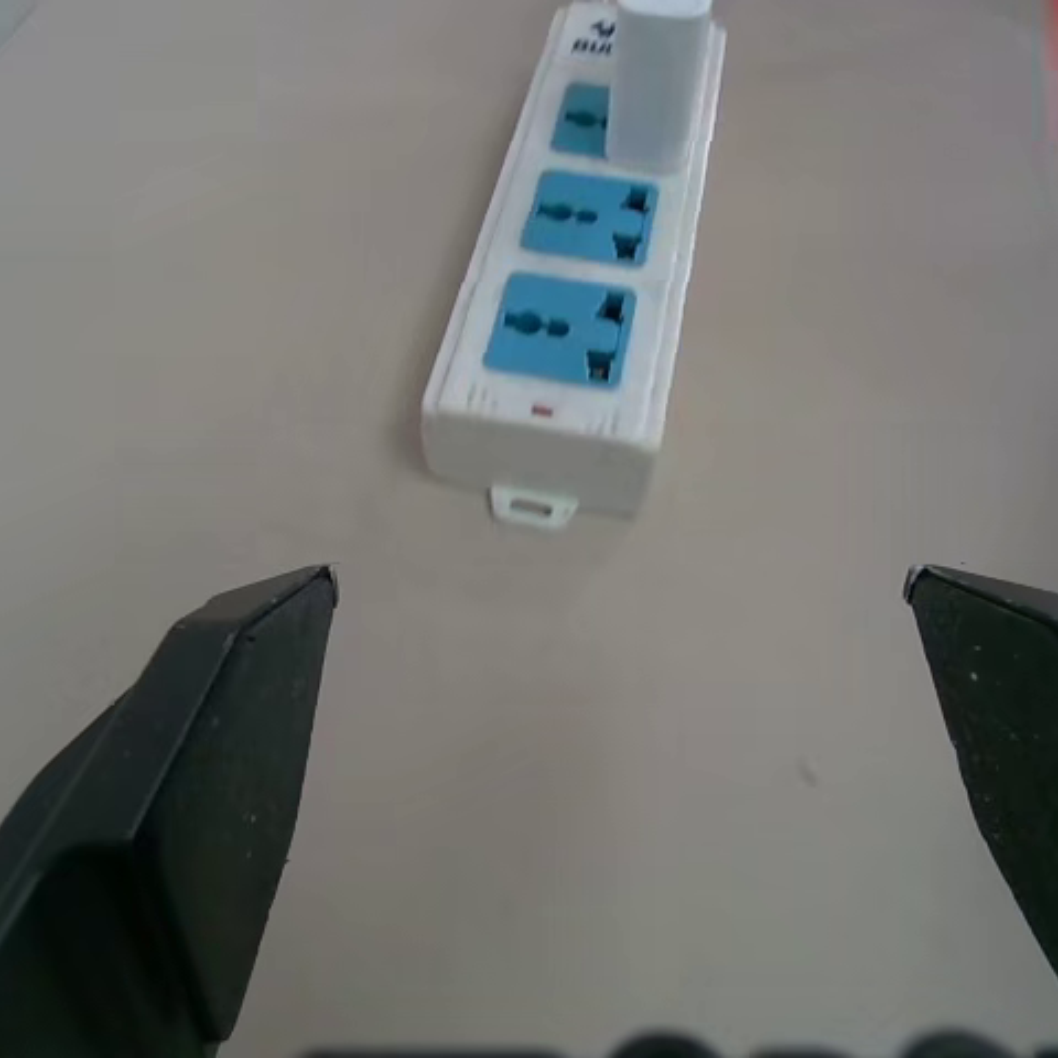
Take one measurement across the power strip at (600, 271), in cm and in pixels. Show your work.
True span ≈ 5.6 cm
Opposite edges: (477, 246), (687, 289)
Span in pixels = √((687 - 477)² + (289 - 246)²) = 214 px
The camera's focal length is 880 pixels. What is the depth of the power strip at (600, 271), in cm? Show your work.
Distance from the camera = focal length × true span / span in pixels = 880 × 5.6 / 214 = 23.0 cm
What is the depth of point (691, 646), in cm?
20.8
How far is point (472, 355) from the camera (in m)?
0.212
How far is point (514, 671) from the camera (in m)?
0.204
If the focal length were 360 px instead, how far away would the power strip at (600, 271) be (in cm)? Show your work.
Distance from the camera = focal length × true span / span in pixels = 360 × 5.6 / 214 = 9.4 cm
